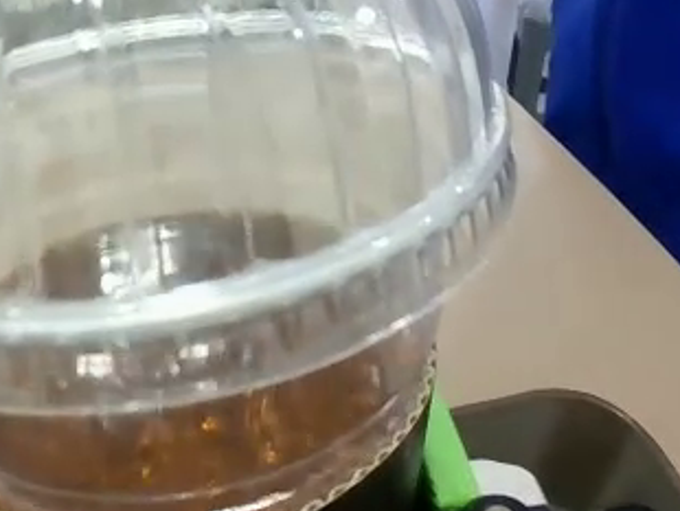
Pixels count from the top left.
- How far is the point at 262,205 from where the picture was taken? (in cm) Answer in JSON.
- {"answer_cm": 8.0}
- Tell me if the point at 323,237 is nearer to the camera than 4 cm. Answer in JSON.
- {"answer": false}
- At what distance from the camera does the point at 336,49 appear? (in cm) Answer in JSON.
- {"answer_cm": 8.3}
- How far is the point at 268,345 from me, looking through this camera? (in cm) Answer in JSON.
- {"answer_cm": 7.7}
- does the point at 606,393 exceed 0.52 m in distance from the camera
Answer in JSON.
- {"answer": false}
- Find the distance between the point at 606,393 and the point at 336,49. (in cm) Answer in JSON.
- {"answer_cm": 22.4}
